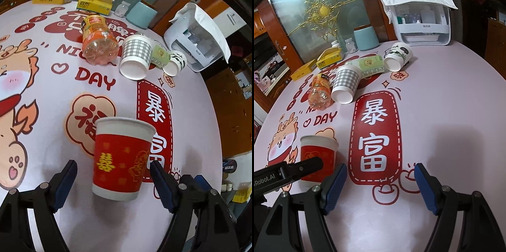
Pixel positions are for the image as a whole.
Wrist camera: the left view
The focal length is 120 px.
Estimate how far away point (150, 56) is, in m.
0.19
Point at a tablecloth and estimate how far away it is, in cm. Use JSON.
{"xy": [51, 93], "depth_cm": 15.0}
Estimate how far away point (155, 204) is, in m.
0.17
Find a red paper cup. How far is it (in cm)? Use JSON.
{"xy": [120, 159], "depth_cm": 10.3}
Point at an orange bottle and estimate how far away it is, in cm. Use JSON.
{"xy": [99, 40], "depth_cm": 14.6}
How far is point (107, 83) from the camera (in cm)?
19.6
